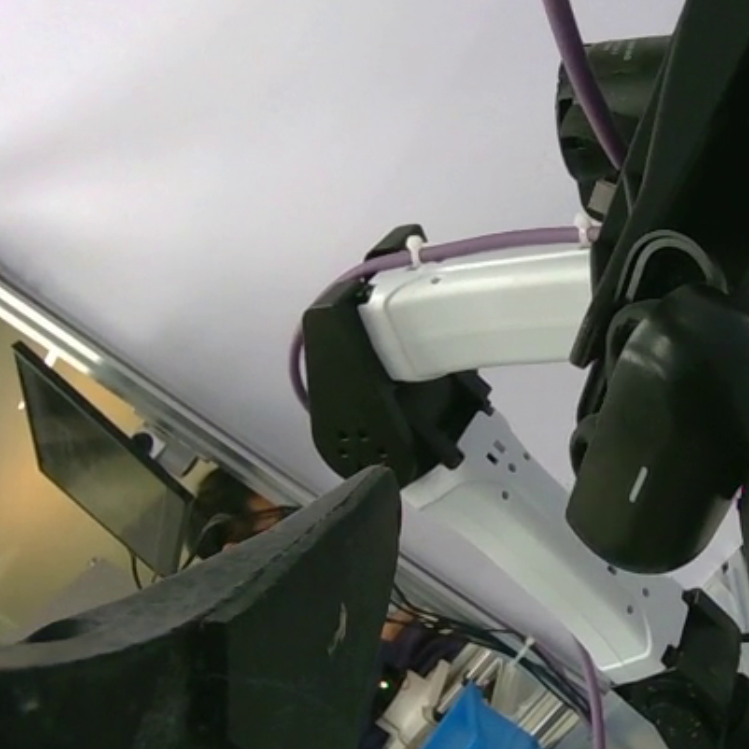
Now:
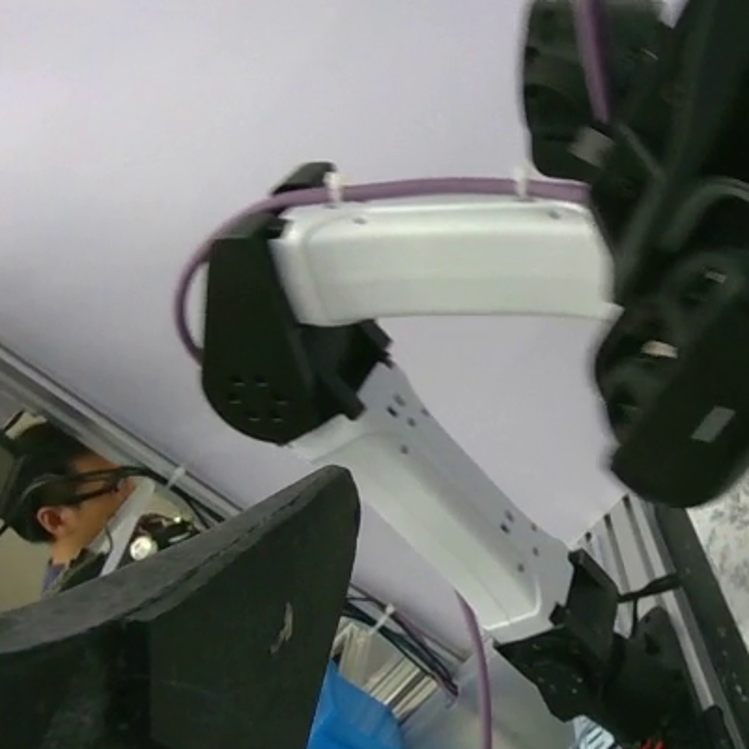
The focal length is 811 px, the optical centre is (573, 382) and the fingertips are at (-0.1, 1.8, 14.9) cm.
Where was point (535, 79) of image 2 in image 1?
[569, 131]
